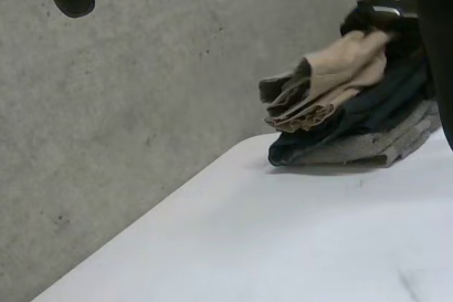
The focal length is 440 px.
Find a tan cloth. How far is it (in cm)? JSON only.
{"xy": [303, 97], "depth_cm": 59.4}
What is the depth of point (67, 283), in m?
0.608
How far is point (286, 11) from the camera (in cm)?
117.9
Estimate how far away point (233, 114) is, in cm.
97.0
